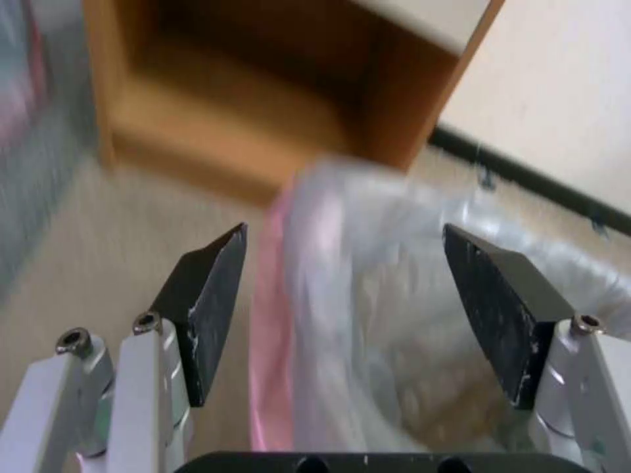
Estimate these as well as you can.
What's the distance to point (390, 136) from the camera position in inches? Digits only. 18.6
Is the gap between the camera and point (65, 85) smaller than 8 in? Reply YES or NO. NO.
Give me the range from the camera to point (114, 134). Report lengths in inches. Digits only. 15.8
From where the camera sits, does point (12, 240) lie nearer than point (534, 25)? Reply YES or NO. YES.
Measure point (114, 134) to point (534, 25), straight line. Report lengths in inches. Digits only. 30.0
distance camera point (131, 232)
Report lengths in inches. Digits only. 16.3
